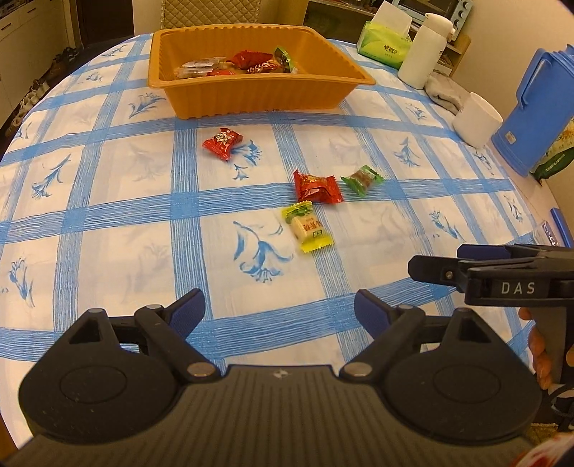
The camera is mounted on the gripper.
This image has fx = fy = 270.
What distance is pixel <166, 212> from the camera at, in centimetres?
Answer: 22.1 centimetres
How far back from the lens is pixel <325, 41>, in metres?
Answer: 0.356 metres
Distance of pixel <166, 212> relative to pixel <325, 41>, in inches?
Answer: 14.3 inches
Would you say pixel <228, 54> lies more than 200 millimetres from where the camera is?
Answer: Yes
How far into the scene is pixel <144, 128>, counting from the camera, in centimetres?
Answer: 27.1 centimetres
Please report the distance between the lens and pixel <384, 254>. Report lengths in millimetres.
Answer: 238 millimetres
